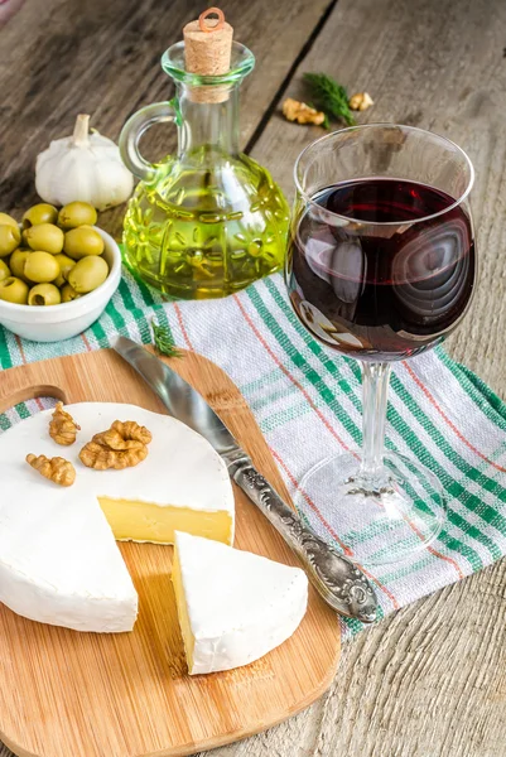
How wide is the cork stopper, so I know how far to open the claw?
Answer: 2.1 cm wide.
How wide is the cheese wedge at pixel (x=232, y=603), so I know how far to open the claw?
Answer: 5.2 cm wide.
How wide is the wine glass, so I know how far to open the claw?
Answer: 6.8 cm wide.
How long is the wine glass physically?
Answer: It comes to about 17.1 cm.
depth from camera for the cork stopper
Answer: 72.0 cm from the camera.
